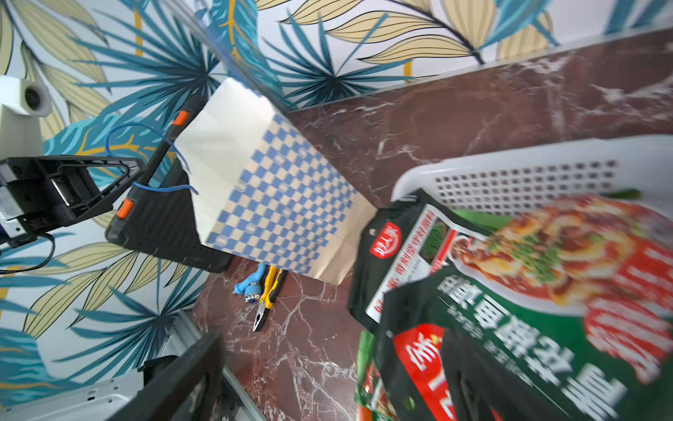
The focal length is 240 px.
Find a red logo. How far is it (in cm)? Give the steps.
Location: (386, 244)
Endpoints: (379, 257), (397, 227)
Apparent size = √((397 - 379)² + (257 - 227)²) = 35 px
Real size ≈ 4.5 cm
Distance = focal length × real size / apparent size = 240 × 4.5 / 35 = 30.9 cm
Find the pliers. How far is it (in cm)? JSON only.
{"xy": [277, 275], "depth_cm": 55.9}
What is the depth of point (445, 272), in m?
0.289
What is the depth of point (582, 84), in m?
0.349
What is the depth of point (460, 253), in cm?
30.2
